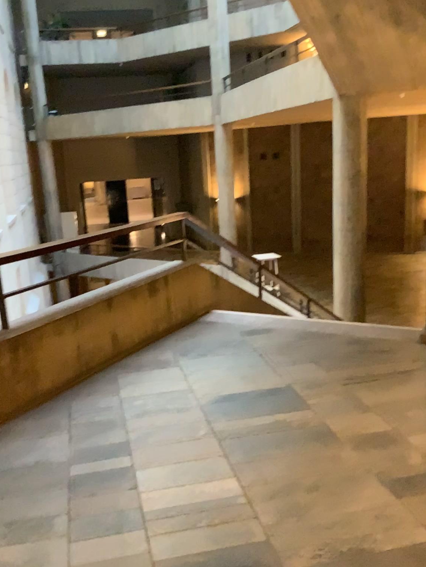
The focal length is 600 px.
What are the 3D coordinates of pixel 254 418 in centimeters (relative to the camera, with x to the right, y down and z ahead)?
(23, 76, 333)

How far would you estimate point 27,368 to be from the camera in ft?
11.9

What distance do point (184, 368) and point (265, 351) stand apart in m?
0.65

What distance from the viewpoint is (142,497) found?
8.57ft

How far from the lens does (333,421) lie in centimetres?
325

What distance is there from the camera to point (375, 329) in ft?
16.0

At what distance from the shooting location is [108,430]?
3.26 m

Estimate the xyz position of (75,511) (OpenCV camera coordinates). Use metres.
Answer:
(-0.59, 0.98, 2.53)

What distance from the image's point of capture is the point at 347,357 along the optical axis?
4.22 m

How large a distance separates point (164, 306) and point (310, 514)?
271 cm

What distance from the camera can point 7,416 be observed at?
11.3 feet

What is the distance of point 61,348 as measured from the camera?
3891 mm

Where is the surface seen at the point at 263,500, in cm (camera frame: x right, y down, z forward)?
(22, 94, 257)

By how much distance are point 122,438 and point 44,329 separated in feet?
3.28

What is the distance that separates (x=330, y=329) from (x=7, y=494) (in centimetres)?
297

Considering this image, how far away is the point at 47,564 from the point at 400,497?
146 centimetres

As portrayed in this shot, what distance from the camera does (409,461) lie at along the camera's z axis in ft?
9.18
